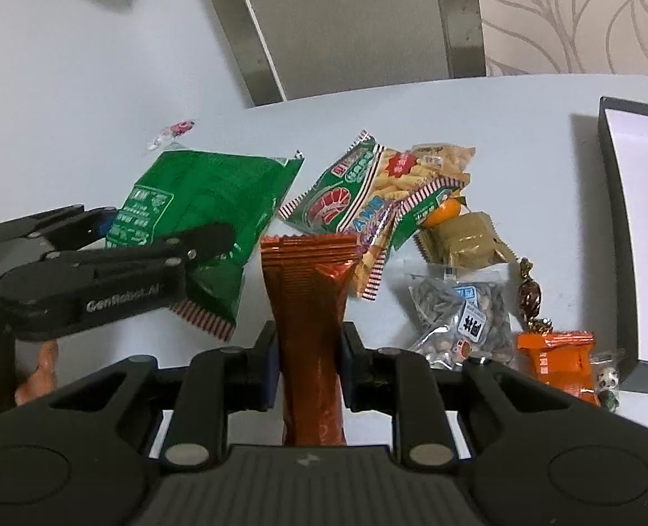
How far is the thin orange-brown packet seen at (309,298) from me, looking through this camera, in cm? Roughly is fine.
13 centimetres.
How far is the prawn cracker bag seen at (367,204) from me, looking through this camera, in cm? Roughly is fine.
28 centimetres.
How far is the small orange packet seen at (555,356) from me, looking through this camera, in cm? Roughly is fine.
22 centimetres.
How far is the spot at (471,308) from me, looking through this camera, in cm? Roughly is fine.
25 centimetres.
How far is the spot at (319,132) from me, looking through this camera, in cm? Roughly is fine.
48 centimetres.
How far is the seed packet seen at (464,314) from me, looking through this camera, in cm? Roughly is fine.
25 centimetres.
